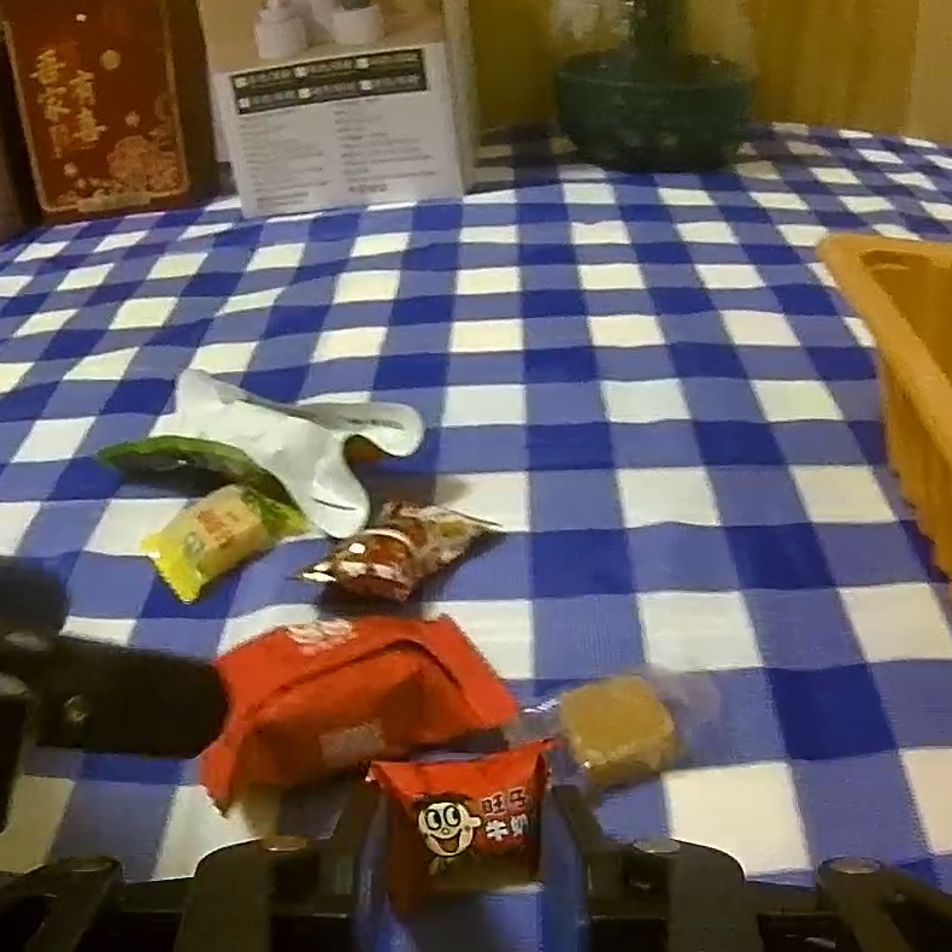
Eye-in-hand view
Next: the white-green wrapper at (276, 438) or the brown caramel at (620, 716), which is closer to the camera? That would be the brown caramel.
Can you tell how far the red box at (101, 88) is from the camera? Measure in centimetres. It's roughly 45.9 cm from the lens.
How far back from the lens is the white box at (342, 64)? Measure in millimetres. It's 426 mm away.
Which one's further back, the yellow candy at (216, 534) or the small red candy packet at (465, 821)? The yellow candy lies farther out.
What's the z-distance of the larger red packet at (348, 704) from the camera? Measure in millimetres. Roughly 183 mm from the viewpoint.
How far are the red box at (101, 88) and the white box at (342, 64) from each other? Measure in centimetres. The distance is about 16.1 cm.
